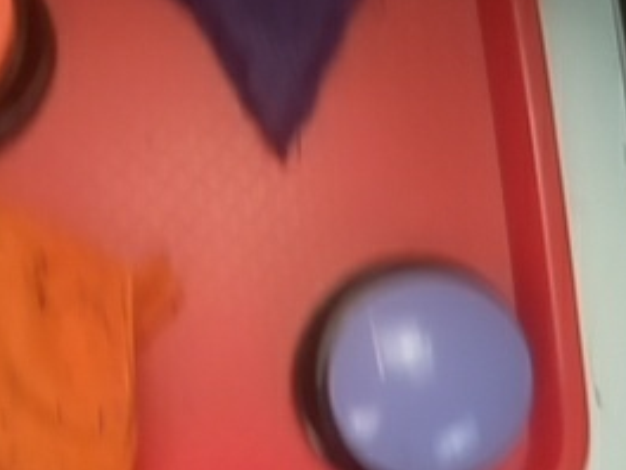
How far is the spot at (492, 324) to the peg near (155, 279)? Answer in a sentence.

This image doesn't seem to have a peg in it.

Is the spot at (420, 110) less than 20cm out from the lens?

no

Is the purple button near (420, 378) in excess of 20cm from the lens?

yes

